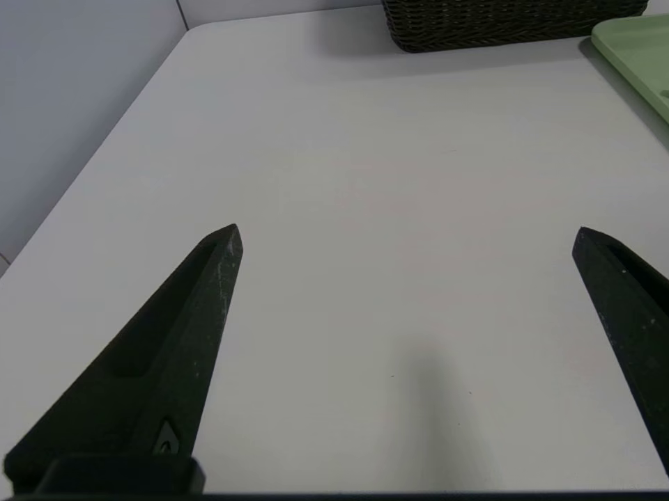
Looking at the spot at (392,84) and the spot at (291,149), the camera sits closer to the spot at (291,149).
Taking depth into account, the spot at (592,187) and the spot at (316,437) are 21.4 centimetres apart.
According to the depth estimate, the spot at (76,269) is 27.7 centimetres from the camera.
